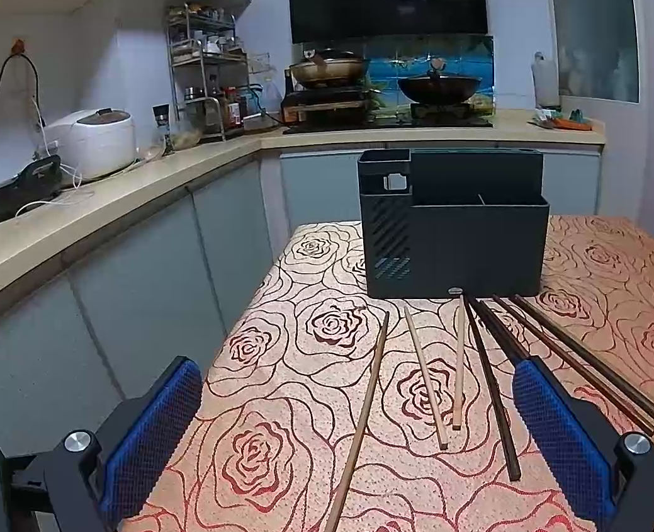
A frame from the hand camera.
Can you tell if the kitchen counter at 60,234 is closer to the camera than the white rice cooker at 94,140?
Yes

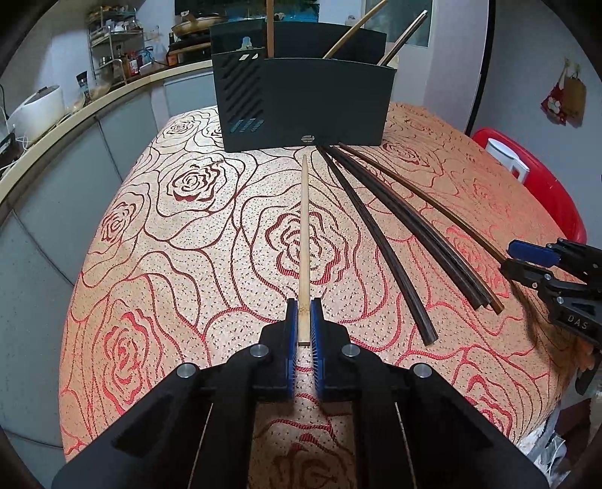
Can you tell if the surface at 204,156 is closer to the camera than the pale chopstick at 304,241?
No

